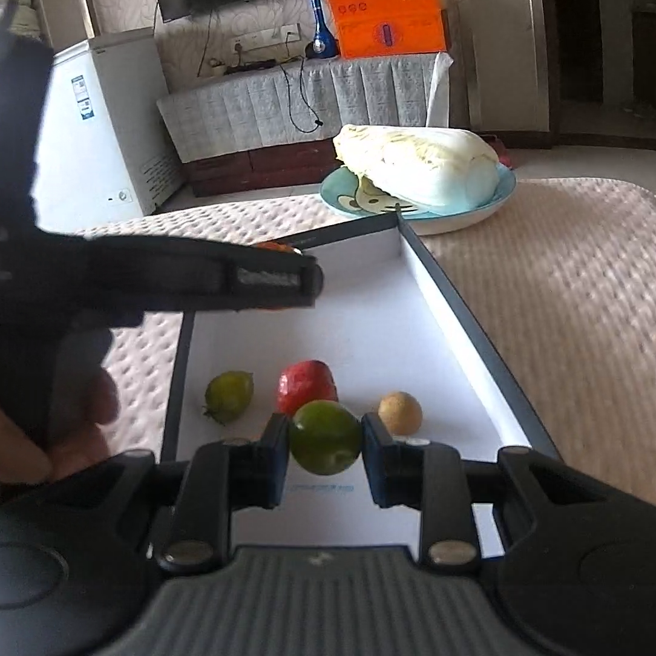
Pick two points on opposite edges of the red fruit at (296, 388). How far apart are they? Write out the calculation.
True size ≈ 3.2 cm
Opposite edges: (277, 396), (332, 376)
Apparent size = sqrt((332 - 277)^2 + (396 - 376)^2) = 59 px
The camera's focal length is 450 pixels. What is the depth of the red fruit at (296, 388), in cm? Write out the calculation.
Depth = focal length * true size / apparent size = 450 * 3.2 / 59 = 24.4 cm
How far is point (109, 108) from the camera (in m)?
1.539
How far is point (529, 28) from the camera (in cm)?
153.7
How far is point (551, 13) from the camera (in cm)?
147.4
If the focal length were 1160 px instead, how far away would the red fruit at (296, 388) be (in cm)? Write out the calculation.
Depth = focal length * true size / apparent size = 1160 * 3.2 / 59 = 62.9 cm
